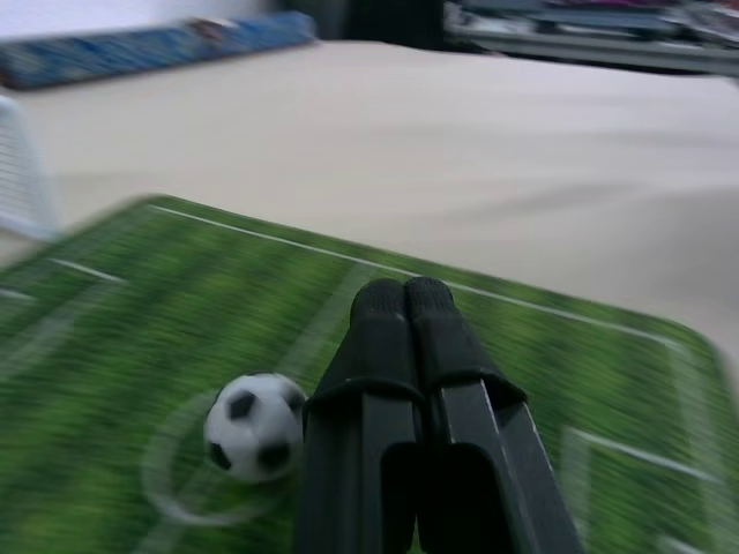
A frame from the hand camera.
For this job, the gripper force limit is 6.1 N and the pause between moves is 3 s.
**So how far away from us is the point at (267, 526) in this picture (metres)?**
0.10 meters

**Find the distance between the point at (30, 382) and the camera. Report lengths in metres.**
0.13 meters

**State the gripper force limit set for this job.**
6.1 N

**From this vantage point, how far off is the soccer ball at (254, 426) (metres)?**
0.10 meters

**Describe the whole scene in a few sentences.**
A black two-fingered gripper points out over a green mat printed like a soccer field with white lines, and a small black and white ball sits on it just left of the gripper. The mat lies on a pale surface, with part of a white goal-like frame at the left edge. A blue patterned object and some blurry clutter are in the background.

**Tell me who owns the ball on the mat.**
I can't tell who owns it from a photo.

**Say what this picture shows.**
It shows a robot gripper with its black fingers closed together above a miniature soccer field mat with a toy soccer ball on it.

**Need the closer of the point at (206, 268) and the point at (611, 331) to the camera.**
the point at (611, 331)

